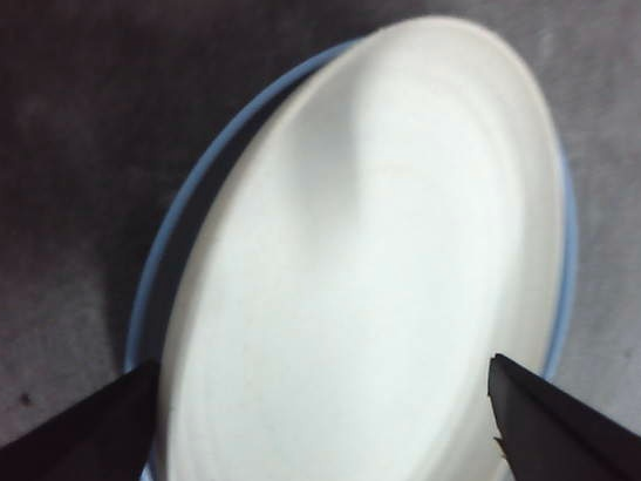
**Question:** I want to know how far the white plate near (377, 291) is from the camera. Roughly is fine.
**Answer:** 20cm

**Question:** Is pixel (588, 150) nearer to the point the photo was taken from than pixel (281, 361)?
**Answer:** No

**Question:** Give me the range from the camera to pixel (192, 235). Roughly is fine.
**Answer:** 17cm

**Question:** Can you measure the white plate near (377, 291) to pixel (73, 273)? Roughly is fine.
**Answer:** 10cm

